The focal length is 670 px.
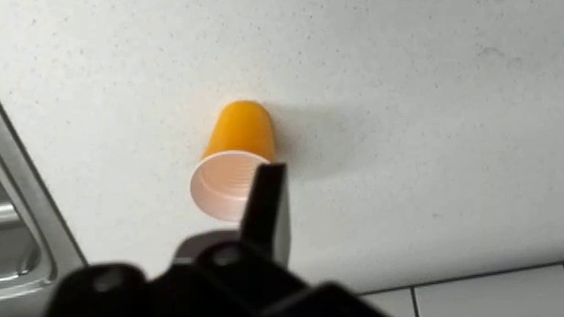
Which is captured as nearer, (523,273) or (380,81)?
(380,81)

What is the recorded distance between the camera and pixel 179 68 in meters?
0.705

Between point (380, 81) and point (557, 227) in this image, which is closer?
point (380, 81)

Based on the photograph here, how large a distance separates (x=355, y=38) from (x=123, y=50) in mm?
238

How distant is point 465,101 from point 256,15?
24.8 centimetres

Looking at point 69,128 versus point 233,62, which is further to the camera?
point 69,128

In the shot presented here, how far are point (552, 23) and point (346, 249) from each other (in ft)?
1.238

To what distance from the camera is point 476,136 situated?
74.7 cm

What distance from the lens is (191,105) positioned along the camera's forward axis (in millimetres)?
733

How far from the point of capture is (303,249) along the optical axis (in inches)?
33.79

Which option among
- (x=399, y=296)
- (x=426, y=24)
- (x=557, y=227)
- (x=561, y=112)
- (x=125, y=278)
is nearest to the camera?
(x=125, y=278)

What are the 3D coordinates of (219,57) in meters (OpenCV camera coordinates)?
(-0.064, -0.106, 0.696)

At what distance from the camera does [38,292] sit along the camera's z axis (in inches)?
35.74

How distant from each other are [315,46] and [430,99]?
5.61 inches

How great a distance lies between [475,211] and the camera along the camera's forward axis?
0.814 metres

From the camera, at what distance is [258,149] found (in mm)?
638

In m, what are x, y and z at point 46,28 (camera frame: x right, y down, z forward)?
(-0.234, -0.131, 0.684)

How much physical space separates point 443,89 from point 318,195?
0.201 metres

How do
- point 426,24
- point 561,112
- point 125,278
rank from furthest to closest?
point 561,112 > point 426,24 > point 125,278

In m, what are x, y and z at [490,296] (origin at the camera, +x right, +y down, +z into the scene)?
(0.269, 0.178, 0.853)

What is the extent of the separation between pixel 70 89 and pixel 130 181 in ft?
0.430

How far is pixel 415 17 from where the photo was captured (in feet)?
2.173

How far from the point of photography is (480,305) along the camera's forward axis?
847 mm
